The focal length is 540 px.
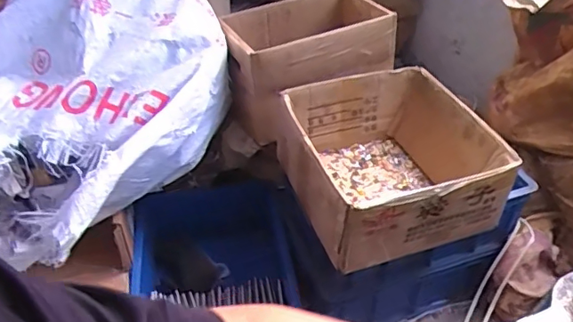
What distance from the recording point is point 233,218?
1.164m

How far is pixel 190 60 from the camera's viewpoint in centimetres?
93.0

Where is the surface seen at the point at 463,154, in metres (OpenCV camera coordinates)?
(0.300, -0.011, 0.914)

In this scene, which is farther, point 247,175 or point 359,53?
point 247,175

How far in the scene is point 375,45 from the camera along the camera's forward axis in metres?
1.052

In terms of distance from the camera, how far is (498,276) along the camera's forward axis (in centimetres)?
101.9

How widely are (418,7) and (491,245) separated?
3.100 ft

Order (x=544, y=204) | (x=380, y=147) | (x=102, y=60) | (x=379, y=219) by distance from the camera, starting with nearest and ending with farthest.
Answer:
(x=379, y=219) < (x=102, y=60) < (x=380, y=147) < (x=544, y=204)

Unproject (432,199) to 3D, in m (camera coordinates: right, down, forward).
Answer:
(0.204, 0.054, 0.752)

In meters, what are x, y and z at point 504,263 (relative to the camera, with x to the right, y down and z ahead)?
(0.412, 0.194, 1.016)

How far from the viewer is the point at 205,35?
3.171 feet

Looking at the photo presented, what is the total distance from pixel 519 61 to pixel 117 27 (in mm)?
908

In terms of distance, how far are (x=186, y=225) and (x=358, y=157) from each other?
40.9 centimetres

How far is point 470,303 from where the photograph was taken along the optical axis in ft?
3.644

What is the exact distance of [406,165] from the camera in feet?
3.284

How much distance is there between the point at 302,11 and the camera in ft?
3.897

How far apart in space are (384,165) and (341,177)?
91mm

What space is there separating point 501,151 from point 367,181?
23.3 centimetres

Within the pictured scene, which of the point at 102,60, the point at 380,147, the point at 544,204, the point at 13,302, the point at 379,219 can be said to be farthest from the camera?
the point at 544,204

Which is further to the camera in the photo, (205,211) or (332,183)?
(205,211)

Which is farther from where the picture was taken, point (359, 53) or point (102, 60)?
point (359, 53)

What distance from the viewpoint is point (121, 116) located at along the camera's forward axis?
35.77 inches

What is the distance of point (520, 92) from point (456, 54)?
542 millimetres
